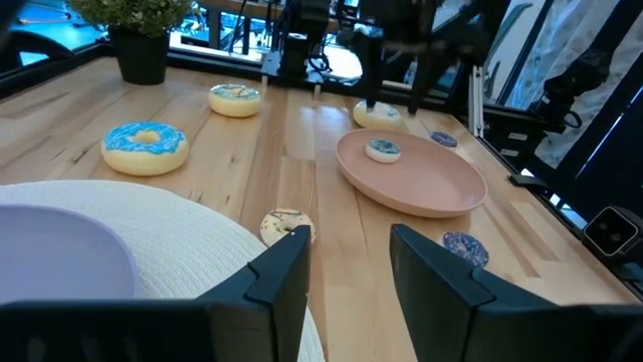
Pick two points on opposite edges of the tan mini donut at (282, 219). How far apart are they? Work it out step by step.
Actual size ≈ 4.6 cm
Opposite edges: (261, 228), (314, 224)
Apparent size = √((314 - 261)² + (228 - 224)²) = 53 px
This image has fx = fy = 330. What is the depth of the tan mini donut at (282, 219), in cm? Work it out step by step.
Depth = focal length × actual size / apparent size = 330 × 4.6 / 53 = 28.6 cm
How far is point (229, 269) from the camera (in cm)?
24.7
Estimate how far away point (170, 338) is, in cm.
3.5
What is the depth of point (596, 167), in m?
2.24
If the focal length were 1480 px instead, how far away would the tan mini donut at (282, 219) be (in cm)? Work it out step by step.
Depth = focal length × actual size / apparent size = 1480 × 4.6 / 53 = 128.5 cm
